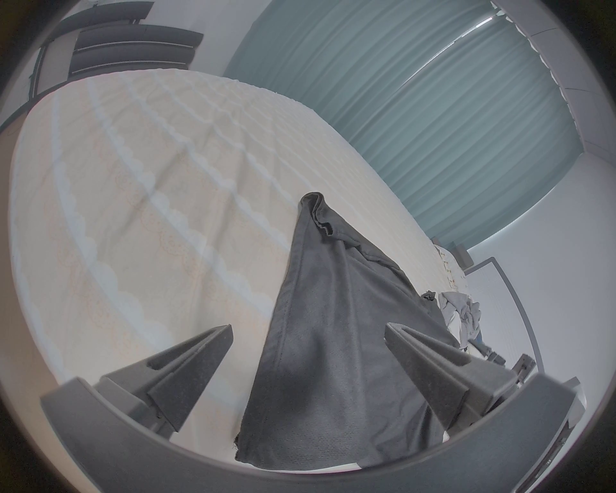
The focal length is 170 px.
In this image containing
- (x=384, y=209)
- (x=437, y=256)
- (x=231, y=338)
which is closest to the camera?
(x=231, y=338)

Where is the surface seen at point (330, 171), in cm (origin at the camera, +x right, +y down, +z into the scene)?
(6.4, -20.1, 42.5)

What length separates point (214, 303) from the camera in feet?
0.371

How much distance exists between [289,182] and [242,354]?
24.5 cm

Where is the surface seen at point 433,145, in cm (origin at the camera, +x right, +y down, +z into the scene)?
(106.6, -84.9, 105.5)

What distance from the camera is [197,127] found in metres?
0.188

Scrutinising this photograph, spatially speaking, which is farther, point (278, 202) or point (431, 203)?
point (431, 203)

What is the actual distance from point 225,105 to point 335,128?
133.4 cm

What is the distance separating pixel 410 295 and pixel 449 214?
155.4 cm

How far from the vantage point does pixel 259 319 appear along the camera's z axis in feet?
0.422

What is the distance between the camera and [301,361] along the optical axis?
126mm

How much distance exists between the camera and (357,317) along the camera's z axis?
195mm

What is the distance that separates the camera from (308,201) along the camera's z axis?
0.244 m

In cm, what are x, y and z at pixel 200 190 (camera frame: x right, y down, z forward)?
(-11.2, -5.9, 15.1)

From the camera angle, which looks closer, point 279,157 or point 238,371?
point 238,371

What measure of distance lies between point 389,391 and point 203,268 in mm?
259

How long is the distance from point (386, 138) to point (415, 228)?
833mm

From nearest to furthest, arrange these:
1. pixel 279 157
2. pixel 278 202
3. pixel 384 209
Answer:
pixel 278 202 < pixel 279 157 < pixel 384 209

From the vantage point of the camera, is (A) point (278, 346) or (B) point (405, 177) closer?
(A) point (278, 346)

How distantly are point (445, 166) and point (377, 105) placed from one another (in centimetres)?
78.4

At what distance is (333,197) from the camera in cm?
34.1

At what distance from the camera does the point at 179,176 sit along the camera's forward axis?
5.58 inches

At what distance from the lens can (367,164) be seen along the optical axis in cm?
104.4
